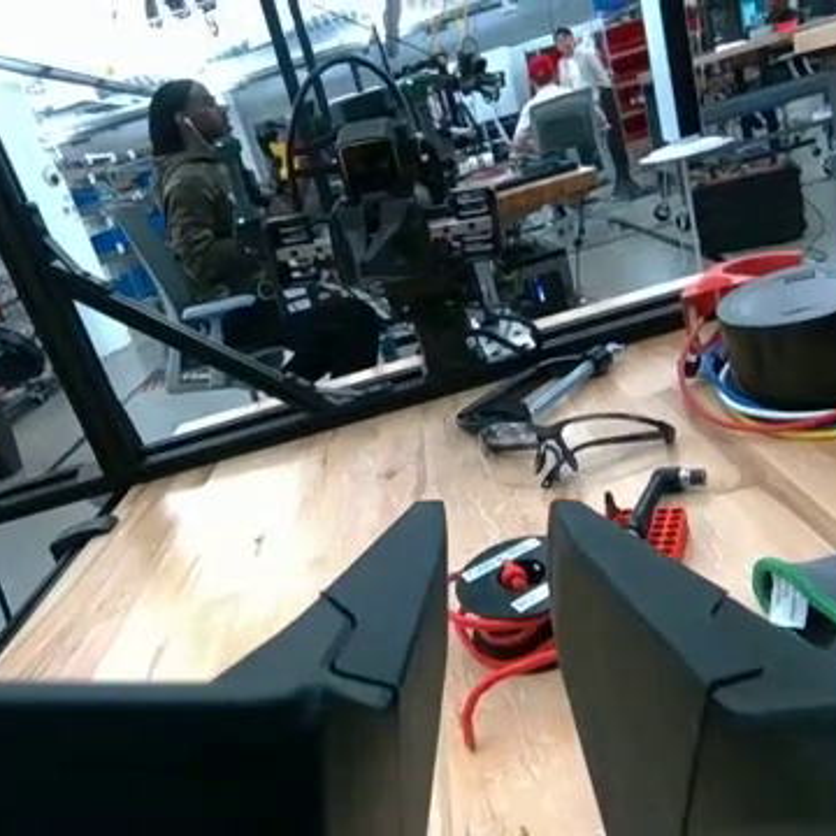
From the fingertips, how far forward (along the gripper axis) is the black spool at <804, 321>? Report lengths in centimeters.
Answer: The black spool at <804, 321>: 36.7 centimeters.
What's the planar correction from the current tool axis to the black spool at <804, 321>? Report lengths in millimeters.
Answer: Move the gripper 230 millimeters to the right and 57 millimeters down.
